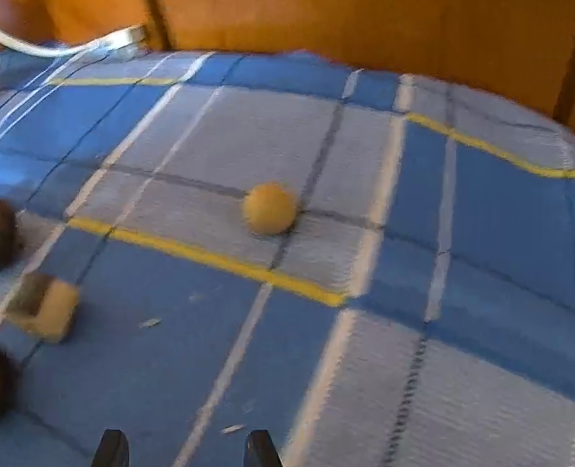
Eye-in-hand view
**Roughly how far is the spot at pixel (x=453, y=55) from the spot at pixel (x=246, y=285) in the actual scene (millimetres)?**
271 millimeters

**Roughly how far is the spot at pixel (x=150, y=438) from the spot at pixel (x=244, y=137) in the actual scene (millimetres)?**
188 millimeters

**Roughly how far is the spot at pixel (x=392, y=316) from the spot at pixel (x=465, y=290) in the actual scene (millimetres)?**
42 millimeters

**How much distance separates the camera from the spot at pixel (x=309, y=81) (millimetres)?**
295 millimeters

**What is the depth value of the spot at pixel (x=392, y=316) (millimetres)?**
175 millimeters

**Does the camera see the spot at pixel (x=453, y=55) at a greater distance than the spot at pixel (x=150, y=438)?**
yep

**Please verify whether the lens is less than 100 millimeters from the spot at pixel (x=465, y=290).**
nope

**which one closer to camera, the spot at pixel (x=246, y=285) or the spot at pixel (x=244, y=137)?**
the spot at pixel (x=246, y=285)

